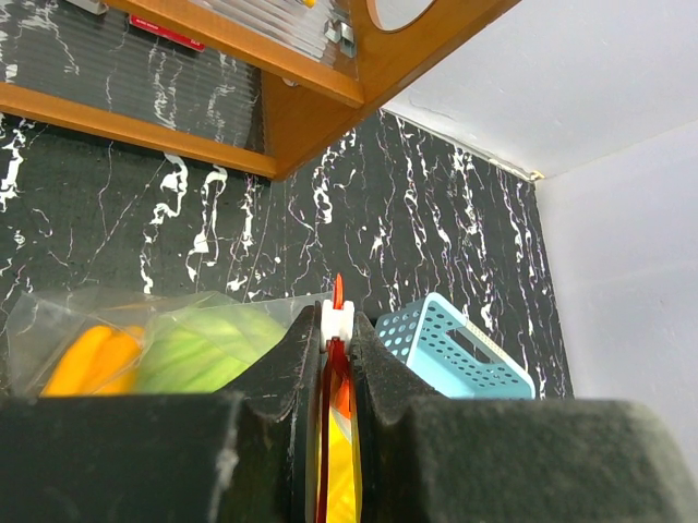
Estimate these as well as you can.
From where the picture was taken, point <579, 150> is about 32.1 in away.
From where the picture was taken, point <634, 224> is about 30.2 in away.
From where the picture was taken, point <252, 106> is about 18.4 in away.
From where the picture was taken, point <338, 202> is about 20.2 in away.
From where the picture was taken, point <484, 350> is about 19.1 in away.
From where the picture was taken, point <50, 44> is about 13.8 in away.
